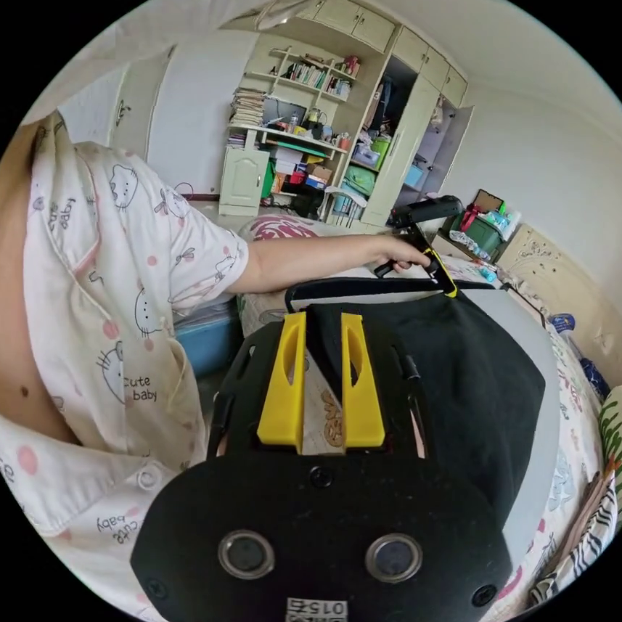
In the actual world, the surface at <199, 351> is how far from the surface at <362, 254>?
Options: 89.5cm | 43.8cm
43.8cm
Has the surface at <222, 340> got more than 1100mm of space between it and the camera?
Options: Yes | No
No
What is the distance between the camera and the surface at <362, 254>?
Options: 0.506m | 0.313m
0.313m
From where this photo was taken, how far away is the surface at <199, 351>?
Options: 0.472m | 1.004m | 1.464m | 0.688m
0.472m
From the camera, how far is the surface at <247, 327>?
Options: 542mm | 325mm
325mm
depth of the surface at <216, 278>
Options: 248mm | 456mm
248mm
